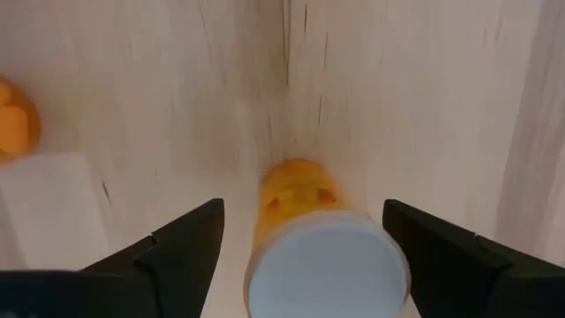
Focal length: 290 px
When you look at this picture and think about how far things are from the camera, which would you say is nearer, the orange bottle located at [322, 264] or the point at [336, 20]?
orange bottle located at [322, 264]

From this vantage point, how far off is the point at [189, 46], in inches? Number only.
4.7

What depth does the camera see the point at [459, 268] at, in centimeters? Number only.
6.9

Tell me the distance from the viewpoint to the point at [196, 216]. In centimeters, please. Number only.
8.7

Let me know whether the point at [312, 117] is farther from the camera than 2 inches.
Yes

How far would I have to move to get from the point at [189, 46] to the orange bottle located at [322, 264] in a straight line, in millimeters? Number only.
99

